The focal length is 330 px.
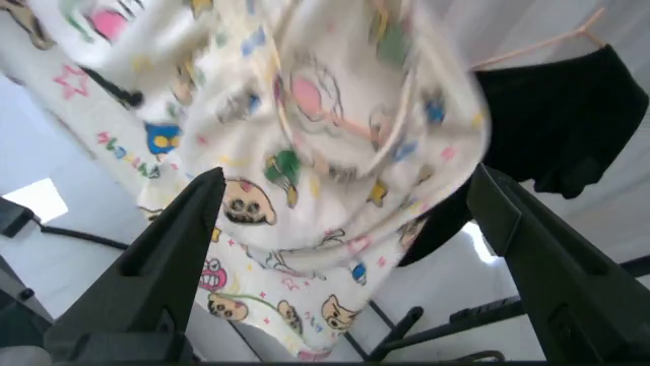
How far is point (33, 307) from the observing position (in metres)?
0.334

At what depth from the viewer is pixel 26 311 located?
0.325 meters

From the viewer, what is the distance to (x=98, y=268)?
1046 mm

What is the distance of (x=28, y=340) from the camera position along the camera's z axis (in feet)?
1.043
